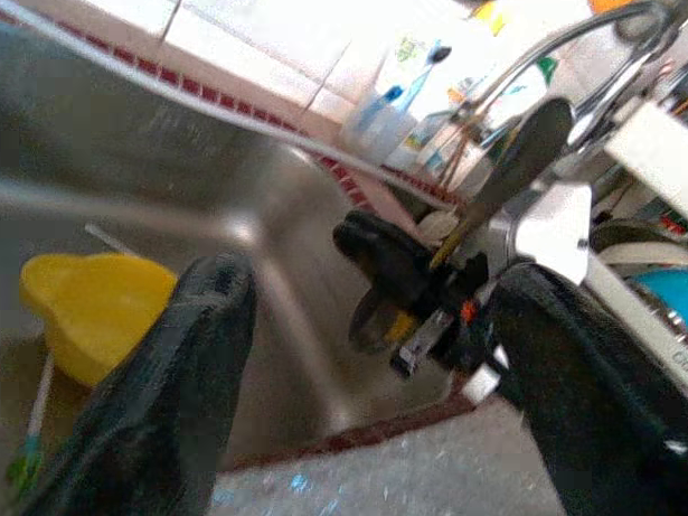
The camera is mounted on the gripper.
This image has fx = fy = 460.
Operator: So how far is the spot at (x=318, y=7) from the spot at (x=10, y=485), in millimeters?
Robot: 477 mm
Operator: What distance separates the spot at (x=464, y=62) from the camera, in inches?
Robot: 21.0 in
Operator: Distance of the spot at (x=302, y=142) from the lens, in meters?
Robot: 0.460 m
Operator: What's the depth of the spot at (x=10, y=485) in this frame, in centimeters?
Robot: 24.9 cm
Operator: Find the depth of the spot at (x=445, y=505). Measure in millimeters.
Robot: 193 mm
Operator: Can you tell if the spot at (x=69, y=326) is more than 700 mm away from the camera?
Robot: nope
